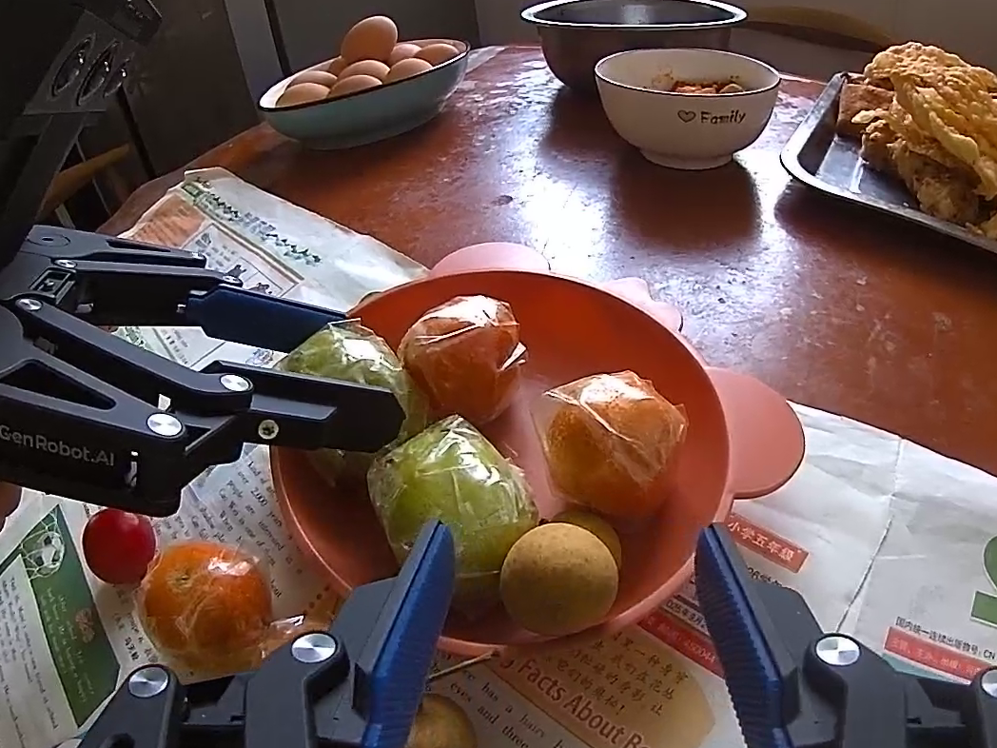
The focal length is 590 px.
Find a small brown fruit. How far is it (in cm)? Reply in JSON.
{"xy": [559, 577], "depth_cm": 12.0}
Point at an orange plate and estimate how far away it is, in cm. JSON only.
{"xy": [581, 299], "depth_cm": 21.4}
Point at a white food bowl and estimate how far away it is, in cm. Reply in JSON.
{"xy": [686, 108], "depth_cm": 28.4}
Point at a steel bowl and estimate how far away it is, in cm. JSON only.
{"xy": [634, 32], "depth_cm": 35.5}
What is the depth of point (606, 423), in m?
0.149
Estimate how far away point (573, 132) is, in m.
0.389
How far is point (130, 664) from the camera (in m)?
0.141
